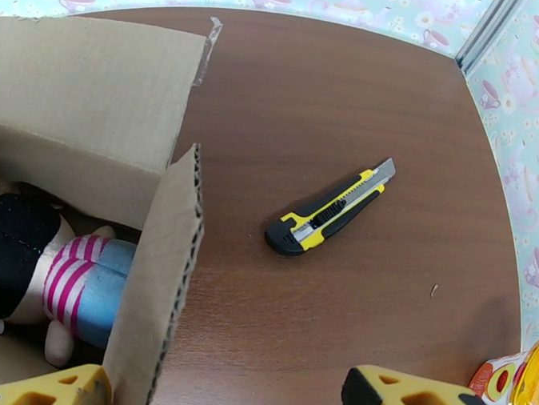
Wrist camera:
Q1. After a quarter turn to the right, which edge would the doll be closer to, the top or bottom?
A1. top

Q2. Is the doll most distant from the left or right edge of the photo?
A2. right

